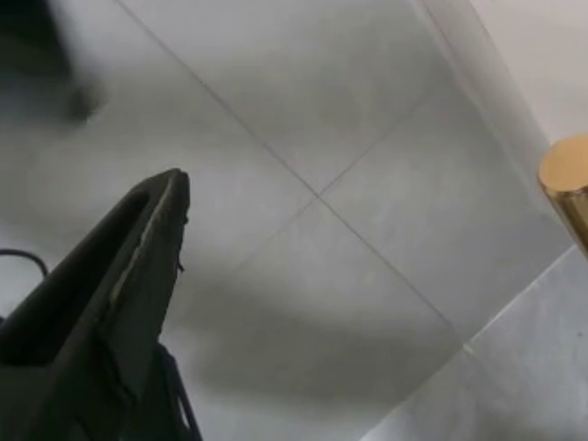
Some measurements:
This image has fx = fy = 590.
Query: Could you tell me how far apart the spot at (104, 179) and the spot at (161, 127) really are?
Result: 7.8 cm
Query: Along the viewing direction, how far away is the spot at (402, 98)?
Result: 58.2 cm
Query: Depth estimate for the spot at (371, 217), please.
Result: 68.2 cm
